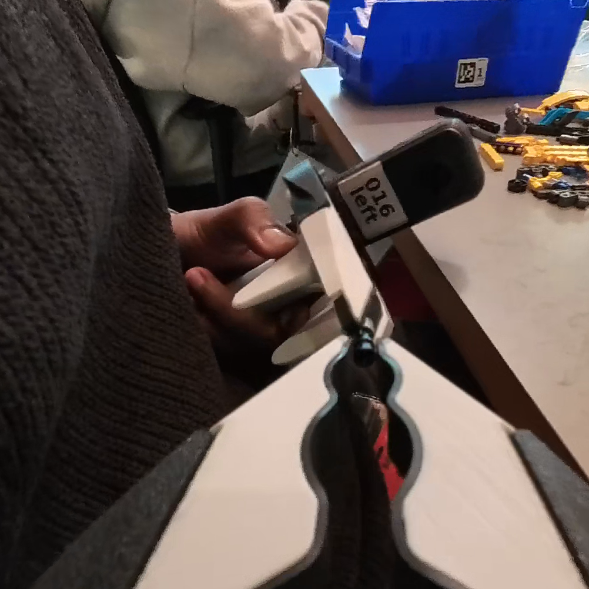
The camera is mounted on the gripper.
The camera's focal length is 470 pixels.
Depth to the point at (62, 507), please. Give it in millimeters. 134 millimeters
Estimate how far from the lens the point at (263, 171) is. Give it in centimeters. 126.4 centimeters
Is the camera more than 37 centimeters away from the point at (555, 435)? no
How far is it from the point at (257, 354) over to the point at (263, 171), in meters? 1.048 meters
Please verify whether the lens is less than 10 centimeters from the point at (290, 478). yes
